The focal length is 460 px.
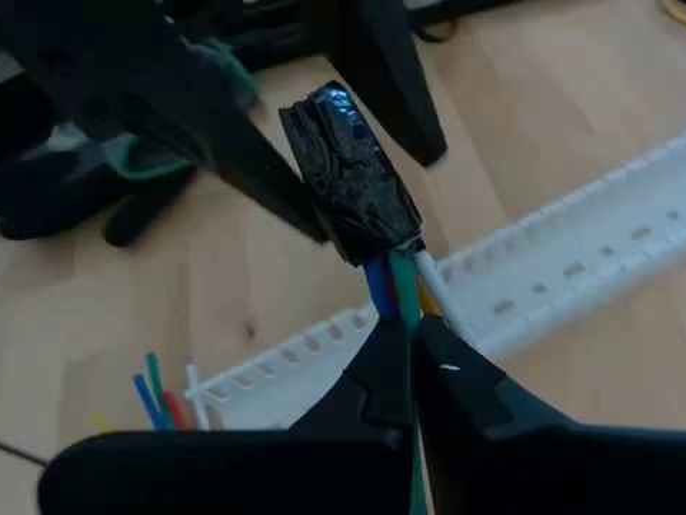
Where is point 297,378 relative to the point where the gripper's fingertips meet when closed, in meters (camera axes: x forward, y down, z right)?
(0.160, 0.050, -0.040)

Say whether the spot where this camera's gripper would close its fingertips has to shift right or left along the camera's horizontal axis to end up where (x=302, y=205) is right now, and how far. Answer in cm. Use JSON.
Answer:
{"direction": "left", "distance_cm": 2.6}

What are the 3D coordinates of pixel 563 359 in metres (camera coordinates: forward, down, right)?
(0.255, 0.057, 0.124)

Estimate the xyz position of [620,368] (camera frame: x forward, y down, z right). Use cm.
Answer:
(24.8, 6.1, 15.2)

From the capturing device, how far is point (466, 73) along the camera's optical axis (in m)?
0.38

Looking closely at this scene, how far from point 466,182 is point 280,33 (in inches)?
8.43

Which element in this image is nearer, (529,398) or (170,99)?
(529,398)

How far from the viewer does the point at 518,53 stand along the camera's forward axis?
381mm

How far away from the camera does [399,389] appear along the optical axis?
7.0 centimetres

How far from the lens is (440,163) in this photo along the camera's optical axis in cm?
33.7

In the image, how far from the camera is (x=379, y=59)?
5.33 inches

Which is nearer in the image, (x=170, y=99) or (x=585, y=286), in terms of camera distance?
(x=170, y=99)

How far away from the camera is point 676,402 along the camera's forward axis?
0.770 feet

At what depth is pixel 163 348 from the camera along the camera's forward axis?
0.30 m

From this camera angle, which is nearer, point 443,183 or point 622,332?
point 622,332

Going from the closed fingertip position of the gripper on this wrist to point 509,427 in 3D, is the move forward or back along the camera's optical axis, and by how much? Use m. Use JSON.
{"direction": "back", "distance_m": 0.051}

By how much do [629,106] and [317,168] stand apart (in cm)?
32.4

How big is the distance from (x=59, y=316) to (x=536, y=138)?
35.9 centimetres

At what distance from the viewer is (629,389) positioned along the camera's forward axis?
24.2 cm

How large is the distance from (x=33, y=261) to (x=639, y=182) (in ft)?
1.42

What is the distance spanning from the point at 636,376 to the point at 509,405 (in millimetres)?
231

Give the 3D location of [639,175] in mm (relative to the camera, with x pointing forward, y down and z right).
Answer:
(298, -54, 195)

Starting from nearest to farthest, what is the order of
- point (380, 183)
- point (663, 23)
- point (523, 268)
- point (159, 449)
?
1. point (159, 449)
2. point (380, 183)
3. point (523, 268)
4. point (663, 23)

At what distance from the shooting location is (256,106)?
15.62 inches

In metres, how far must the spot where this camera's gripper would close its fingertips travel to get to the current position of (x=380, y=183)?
0.04

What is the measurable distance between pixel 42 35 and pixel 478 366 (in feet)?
0.38

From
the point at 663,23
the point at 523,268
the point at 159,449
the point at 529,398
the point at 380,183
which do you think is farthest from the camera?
the point at 663,23
